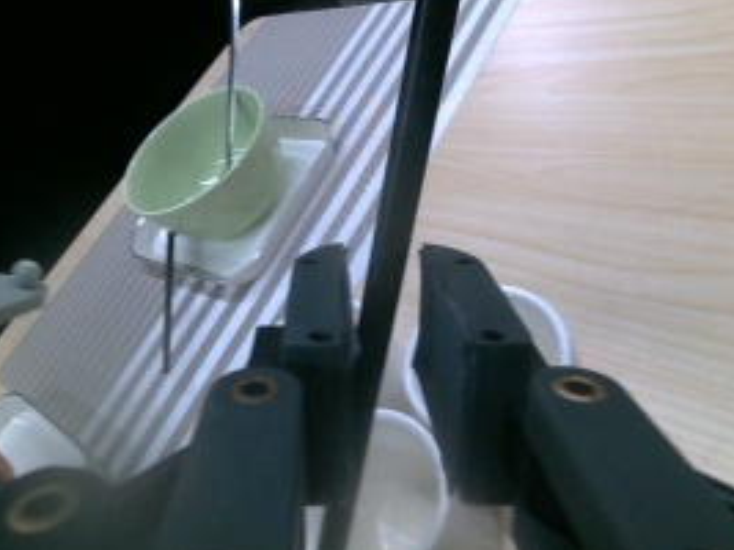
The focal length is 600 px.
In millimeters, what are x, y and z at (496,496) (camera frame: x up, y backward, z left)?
(-30, -84, -18)

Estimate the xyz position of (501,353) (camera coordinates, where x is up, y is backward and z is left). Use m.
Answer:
(-0.010, -0.078, -0.017)

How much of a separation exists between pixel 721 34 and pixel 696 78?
3.5cm

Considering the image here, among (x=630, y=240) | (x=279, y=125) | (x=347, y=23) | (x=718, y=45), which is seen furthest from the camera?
(x=347, y=23)

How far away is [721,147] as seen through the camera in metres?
0.309

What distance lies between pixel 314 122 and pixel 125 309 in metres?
0.207

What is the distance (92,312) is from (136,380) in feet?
0.345

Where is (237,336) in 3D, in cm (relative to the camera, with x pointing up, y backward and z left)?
(-4.0, -38.6, 8.4)

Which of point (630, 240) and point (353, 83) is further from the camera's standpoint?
point (353, 83)

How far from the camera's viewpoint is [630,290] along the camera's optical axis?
289 mm

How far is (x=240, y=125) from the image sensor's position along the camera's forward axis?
44.7 centimetres

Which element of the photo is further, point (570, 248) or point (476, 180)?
point (476, 180)

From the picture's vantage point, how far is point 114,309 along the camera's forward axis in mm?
466

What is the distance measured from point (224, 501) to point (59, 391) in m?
0.451

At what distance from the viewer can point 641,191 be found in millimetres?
315

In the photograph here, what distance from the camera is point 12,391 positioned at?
447 millimetres

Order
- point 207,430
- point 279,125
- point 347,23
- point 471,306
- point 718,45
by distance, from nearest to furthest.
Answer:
1. point 207,430
2. point 471,306
3. point 718,45
4. point 279,125
5. point 347,23

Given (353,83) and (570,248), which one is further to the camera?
(353,83)

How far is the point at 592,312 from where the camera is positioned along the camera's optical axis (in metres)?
0.291

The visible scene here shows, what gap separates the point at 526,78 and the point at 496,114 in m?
0.034

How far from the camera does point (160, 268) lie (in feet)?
1.531

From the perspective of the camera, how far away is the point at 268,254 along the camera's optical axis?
413mm

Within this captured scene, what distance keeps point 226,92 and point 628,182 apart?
289mm
